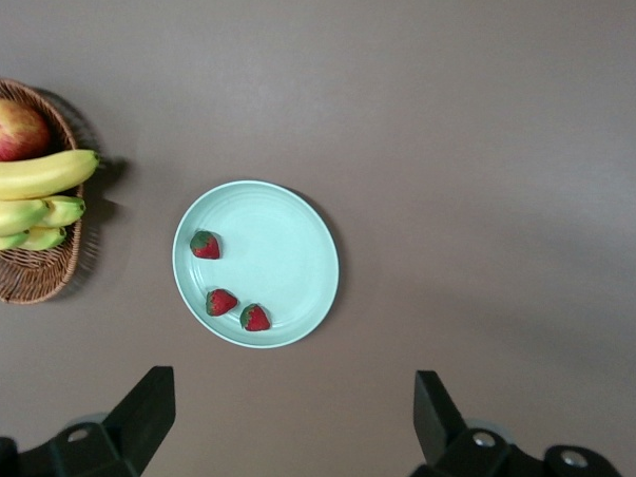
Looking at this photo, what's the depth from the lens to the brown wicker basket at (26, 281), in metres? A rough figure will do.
about 0.54 metres

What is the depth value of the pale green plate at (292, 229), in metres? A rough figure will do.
about 0.47 metres

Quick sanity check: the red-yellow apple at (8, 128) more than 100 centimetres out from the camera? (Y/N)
N

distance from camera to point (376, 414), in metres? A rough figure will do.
about 0.51 metres

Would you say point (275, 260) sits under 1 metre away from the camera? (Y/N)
Y

